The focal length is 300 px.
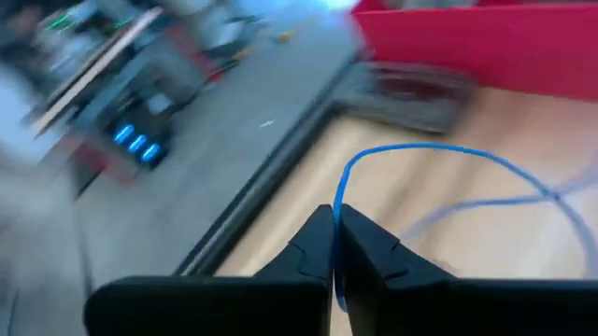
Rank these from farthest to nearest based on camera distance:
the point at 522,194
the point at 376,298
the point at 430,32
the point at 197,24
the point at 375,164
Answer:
the point at 197,24 → the point at 375,164 → the point at 430,32 → the point at 522,194 → the point at 376,298

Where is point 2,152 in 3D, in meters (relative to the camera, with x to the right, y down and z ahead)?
(-3.719, -0.228, 3.717)

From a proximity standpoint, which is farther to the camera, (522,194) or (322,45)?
(322,45)

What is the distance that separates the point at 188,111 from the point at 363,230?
301.8 centimetres

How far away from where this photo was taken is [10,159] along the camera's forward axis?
149.20 inches

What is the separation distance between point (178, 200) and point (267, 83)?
1086 millimetres

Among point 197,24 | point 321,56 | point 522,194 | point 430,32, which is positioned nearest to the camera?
point 522,194

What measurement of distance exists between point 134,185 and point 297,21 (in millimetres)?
2024

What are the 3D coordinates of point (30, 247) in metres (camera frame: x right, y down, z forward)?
(-2.597, 0.737, 2.860)

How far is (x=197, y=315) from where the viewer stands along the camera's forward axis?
0.035 meters

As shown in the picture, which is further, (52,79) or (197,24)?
(197,24)

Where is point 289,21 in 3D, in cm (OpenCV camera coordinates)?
(-11.7, -139.6, 281.4)

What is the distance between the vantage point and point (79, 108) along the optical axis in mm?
2418

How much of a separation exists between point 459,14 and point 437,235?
0.641ft

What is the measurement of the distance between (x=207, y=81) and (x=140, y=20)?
30.29 inches

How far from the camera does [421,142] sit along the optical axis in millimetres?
330

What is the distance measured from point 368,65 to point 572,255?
300 millimetres

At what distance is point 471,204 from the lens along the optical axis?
266 millimetres

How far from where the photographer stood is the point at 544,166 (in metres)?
0.252

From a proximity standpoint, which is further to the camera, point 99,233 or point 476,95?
point 99,233

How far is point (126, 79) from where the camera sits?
2.620 m

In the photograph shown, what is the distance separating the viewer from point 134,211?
2244mm

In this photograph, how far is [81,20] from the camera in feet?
7.938
